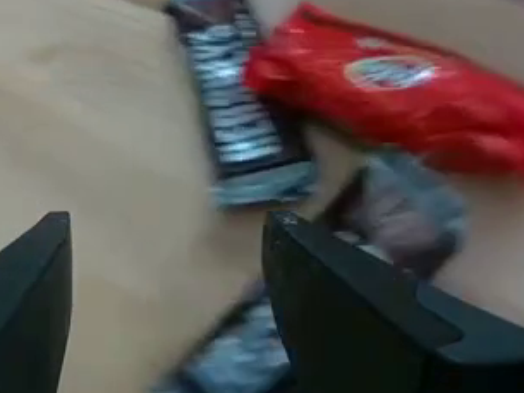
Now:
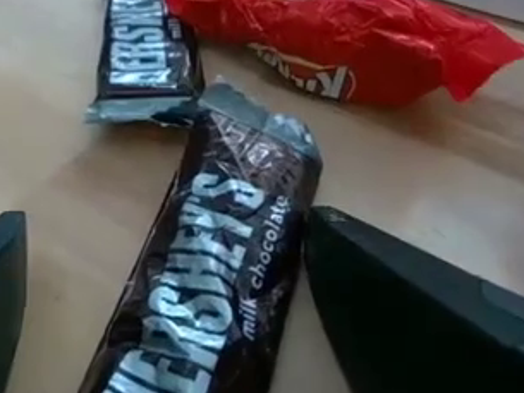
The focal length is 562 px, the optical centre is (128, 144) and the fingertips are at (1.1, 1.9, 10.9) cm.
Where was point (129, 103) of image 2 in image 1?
[249, 181]
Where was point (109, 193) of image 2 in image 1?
[236, 269]
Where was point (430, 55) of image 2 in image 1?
[521, 154]
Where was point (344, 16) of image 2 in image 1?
[434, 116]
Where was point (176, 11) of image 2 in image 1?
[259, 87]
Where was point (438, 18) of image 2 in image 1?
out of view
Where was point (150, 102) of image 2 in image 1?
[267, 176]
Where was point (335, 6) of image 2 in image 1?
[424, 105]
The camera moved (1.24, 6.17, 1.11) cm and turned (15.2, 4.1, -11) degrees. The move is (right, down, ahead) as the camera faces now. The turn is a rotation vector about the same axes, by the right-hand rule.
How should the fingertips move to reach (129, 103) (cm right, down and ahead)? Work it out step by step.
Match in image 1: (249, 181)
Lens distortion: small
Without the rotation = (249, 181) rotated by (-15.2, -4.1, 11) degrees = (189, 355)
Shift in y = 355 - 103 = 252 px
Pixels from centre = 355 - 144 = 211 px
Depth = (focal length * move down - pixels from centre * move ahead) / shift = (562 * 6.17 - 211 * 1.11) / 252 = (3467.54 - 234.21) / 252 = 3233.33 / 252 = 12.8 cm
Right of the camera = (x - centre x) * depth / focal length = (129 - 128) * 12.8 / 562 = 0.0 cm
Down from the camera = (y - centre y) * depth / focal length = (103 - 144) * 12.8 / 562 = -0.9 cm
Offset = (right, down, depth) - fingertips = (0.0, -0.9, 12.8) - (1.1, 1.9, 10.9) = (-1.1, -2.8, 1.9) cm
If I closed now, would that point be between the fingertips? no
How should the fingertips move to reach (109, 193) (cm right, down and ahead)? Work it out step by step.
Match in image 1: (236, 269)
Lens distortion: small
Without the rotation = (236, 269) rotated by (-15.2, -4.1, 11) degrees = (161, 454)
Shift in y = 454 - 193 = 261 px
Pixels from centre = 454 - 144 = 310 px
Depth = (focal length * move down - pixels from centre * move ahead) / shift = (562 * 6.17 - 310 * 1.11) / 261 = (3467.54 - 344.1) / 261 = 3123.44 / 261 = 12.0 cm
Right of the camera = (x - centre x) * depth / focal length = (109 - 128) * 12.0 / 562 = -0.4 cm
Down from the camera = (y - centre y) * depth / focal length = (193 - 144) * 12.0 / 562 = 1.0 cm
Offset = (right, down, depth) - fingertips = (-0.4, 1.0, 12.0) - (1.1, 1.9, 10.9) = (-1.5, -0.9, 1.1) cm
If I closed now, would that point be between the fingertips? maybe
